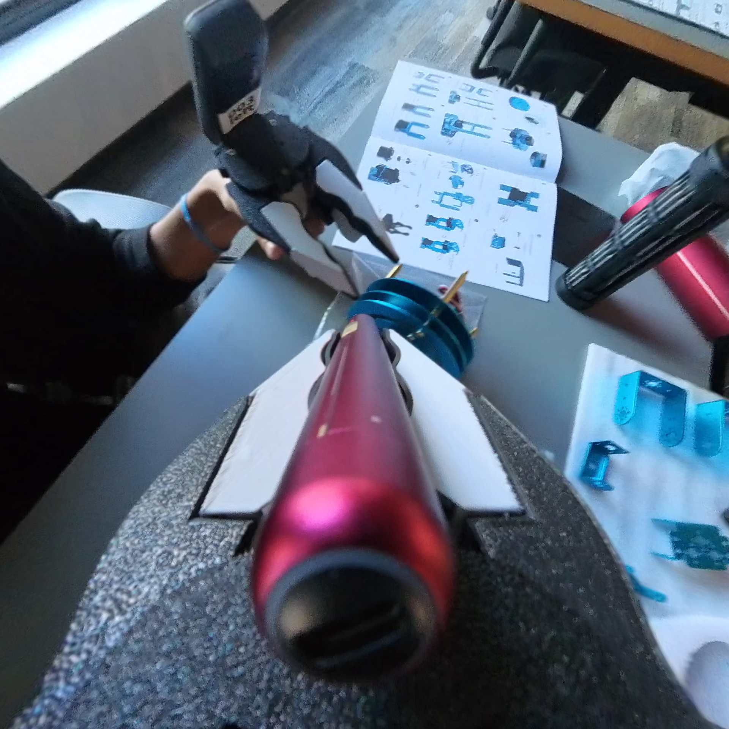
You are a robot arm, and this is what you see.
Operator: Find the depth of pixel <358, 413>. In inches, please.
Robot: 2.4
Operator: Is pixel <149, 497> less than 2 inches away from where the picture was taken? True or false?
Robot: false
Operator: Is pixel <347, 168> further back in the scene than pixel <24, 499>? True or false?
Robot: false
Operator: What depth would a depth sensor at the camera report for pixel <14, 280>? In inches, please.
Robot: 11.5
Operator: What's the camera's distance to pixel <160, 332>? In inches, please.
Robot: 18.8
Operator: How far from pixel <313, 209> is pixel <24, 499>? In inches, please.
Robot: 16.9
